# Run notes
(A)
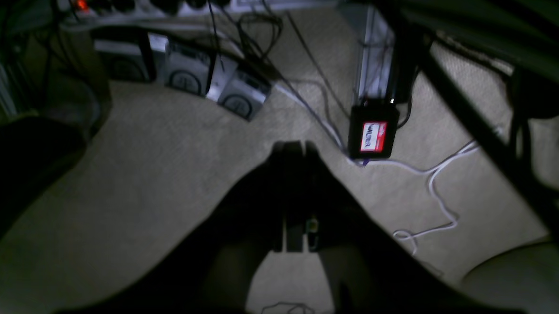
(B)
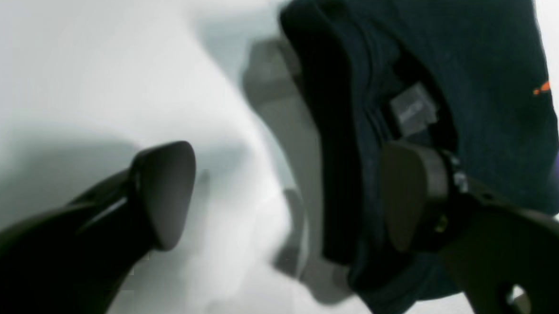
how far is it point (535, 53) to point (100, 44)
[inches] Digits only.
15.5

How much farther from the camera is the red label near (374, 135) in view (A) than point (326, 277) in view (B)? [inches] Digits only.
16.3

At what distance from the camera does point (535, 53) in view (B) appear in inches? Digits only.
10.3

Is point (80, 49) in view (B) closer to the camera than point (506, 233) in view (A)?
yes

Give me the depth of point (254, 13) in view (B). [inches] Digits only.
6.7

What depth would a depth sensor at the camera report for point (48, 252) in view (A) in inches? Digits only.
39.5

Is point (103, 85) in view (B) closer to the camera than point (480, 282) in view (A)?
yes

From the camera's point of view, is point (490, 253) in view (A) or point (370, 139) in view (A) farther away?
point (490, 253) in view (A)

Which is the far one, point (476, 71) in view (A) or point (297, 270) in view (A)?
point (297, 270) in view (A)

